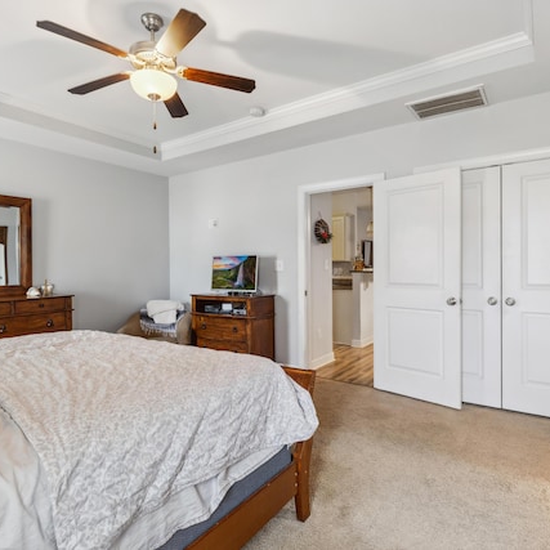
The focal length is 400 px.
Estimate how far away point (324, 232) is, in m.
4.770
